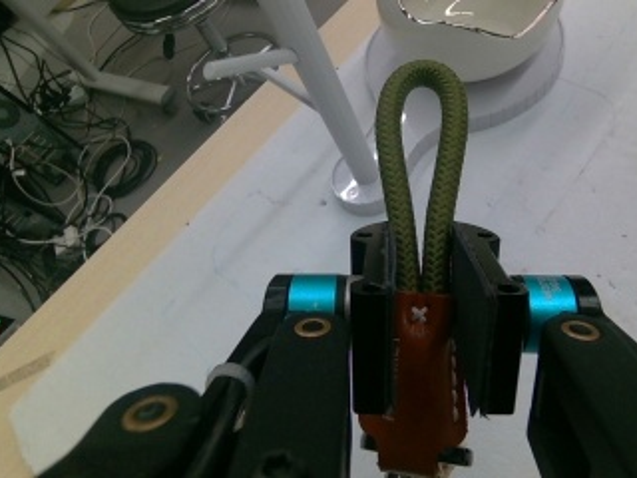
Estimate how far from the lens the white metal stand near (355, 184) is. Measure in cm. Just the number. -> 33
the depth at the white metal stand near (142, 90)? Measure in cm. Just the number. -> 148
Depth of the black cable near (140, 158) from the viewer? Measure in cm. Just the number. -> 141
